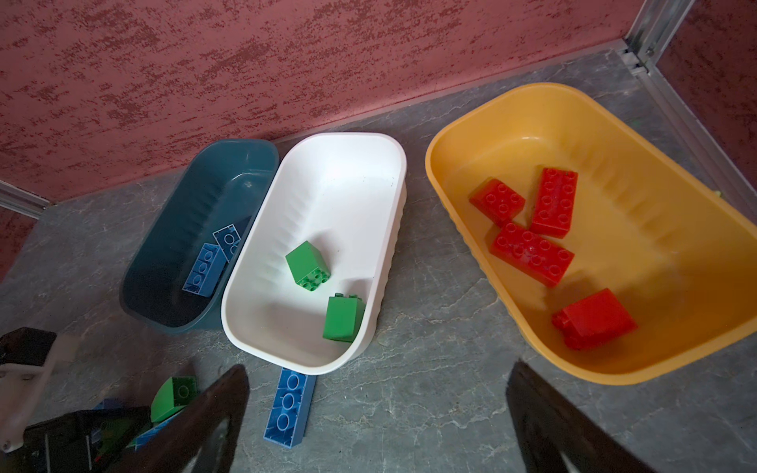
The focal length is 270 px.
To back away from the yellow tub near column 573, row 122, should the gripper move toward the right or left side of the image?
left
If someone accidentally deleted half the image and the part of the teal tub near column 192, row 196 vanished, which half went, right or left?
left
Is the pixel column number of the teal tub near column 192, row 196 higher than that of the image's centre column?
no
